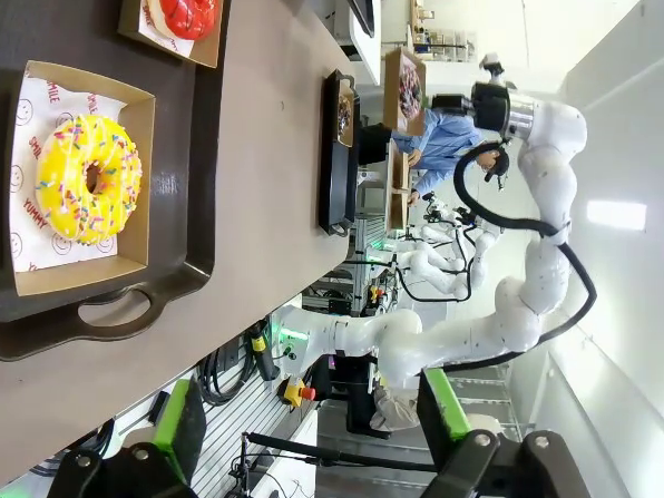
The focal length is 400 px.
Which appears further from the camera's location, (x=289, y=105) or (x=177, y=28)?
(x=289, y=105)

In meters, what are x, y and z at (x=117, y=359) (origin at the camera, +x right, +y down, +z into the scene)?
(-0.194, 0.100, 0.323)

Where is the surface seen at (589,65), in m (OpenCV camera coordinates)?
(2.588, -1.830, 3.167)

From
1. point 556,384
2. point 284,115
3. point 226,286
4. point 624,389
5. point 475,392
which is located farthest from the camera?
point 475,392

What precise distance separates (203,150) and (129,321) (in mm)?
198

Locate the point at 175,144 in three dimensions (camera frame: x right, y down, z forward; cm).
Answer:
(-16.1, -10.9, 38.8)

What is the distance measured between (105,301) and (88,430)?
11.7 centimetres

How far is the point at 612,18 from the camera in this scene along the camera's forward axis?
3.216m

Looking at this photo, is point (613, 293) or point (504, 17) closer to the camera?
point (613, 293)

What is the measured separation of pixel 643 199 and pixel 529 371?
2.846m

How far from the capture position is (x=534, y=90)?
3981 mm

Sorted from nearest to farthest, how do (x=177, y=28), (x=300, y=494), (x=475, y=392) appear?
1. (x=177, y=28)
2. (x=300, y=494)
3. (x=475, y=392)

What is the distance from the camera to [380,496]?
3.521 m

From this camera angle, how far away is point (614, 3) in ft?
10.167

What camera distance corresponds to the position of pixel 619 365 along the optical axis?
2.500 meters

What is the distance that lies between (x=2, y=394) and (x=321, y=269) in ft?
2.632

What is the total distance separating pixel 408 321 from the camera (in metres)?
1.071

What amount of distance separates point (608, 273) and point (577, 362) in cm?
93.5

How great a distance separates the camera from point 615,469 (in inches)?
85.33

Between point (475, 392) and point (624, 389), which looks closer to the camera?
point (624, 389)

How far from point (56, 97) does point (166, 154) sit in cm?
15.8

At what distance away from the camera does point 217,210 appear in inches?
19.50

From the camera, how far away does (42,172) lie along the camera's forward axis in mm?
205
